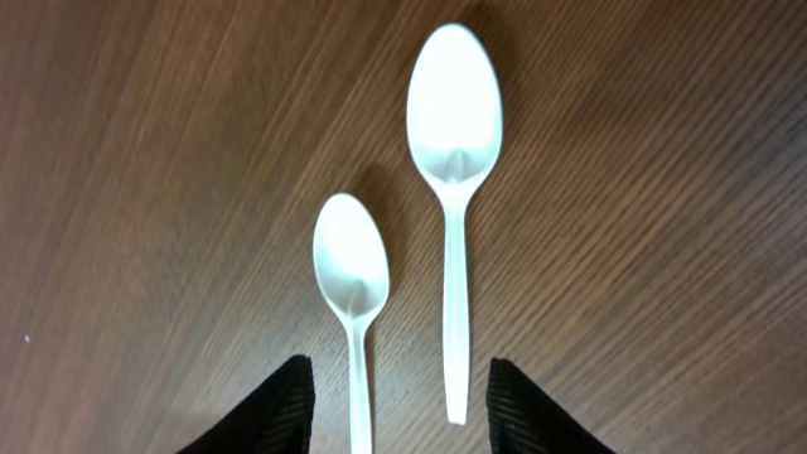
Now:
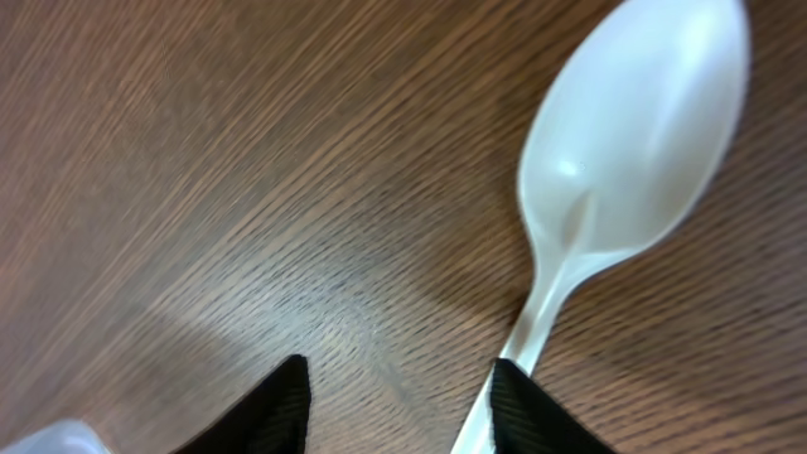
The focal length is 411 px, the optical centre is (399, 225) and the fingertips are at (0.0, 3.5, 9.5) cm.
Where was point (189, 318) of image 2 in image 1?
[195, 409]
